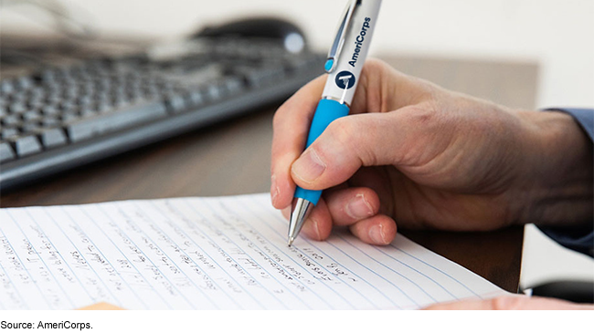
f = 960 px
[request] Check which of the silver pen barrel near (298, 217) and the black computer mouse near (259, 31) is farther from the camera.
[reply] the black computer mouse
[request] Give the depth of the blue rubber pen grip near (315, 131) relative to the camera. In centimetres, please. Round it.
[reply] 43 cm
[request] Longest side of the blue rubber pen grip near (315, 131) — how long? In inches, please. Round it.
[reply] 2 in
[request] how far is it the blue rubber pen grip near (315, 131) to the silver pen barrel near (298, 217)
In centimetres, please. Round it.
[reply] 4 cm
